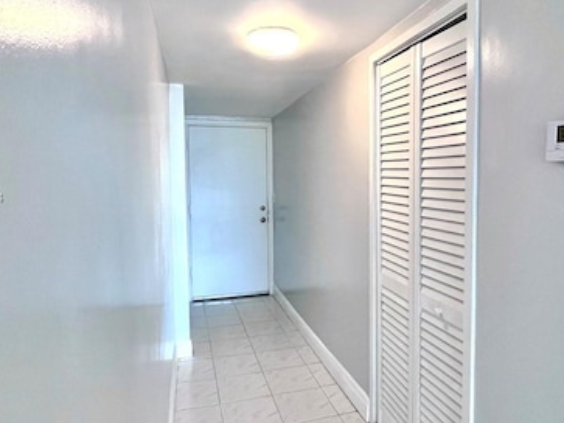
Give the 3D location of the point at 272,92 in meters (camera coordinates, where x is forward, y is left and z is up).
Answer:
(3.27, 0.06, 0.93)

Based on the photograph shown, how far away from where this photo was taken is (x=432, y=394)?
67.9 inches

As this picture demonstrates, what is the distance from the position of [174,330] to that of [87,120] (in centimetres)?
261

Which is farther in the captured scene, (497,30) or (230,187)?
(230,187)

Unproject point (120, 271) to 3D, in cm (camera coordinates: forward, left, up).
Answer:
(96, 36, -13)

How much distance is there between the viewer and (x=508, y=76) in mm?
1213

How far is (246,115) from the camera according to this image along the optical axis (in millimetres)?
4466

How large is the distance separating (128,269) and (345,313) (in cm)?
184

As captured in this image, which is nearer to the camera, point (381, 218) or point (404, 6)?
point (404, 6)

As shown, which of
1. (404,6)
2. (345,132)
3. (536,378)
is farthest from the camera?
(345,132)

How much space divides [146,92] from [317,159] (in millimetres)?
1692

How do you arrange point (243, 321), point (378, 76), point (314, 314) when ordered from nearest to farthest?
point (378, 76) < point (314, 314) < point (243, 321)

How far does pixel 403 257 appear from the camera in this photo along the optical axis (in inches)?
76.5

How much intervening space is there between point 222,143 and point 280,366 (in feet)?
8.29

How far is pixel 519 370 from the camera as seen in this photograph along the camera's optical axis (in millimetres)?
1228

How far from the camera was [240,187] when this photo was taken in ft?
15.5

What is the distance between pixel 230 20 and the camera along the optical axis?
1.81 meters

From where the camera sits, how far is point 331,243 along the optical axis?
2.86m

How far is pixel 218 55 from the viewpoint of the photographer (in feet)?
7.67

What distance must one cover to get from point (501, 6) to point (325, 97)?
1.66 meters

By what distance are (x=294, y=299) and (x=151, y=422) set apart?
250 cm

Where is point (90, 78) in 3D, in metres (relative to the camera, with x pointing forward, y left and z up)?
(0.70, 0.31, 0.22)
